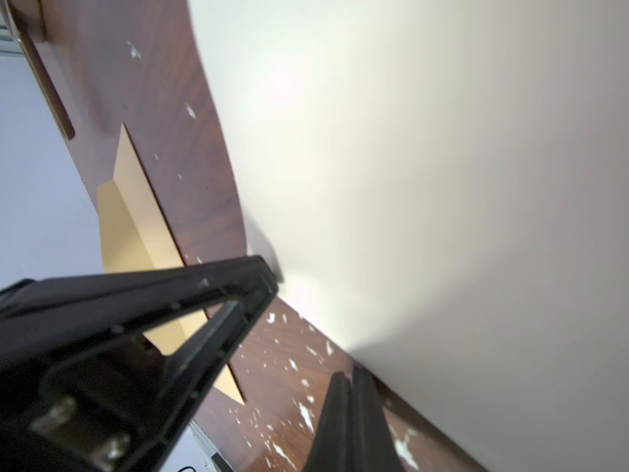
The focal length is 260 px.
**Question:** What is the direct line distance between the tan envelope seen at (132, 220) and the surface at (600, 113), in cm? Roughly is fine. Leave out the unit.
**Answer:** 33

**Question:** Given the tan envelope seen at (132, 220) and the surface at (600, 113), return the one farther from the camera.
**Answer:** tan envelope seen at (132, 220)

**Question:** I'd like the distance from the camera to the surface at (372, 417). Answer in cm. Roughly is fine. Leave out the unit.
**Answer:** 7

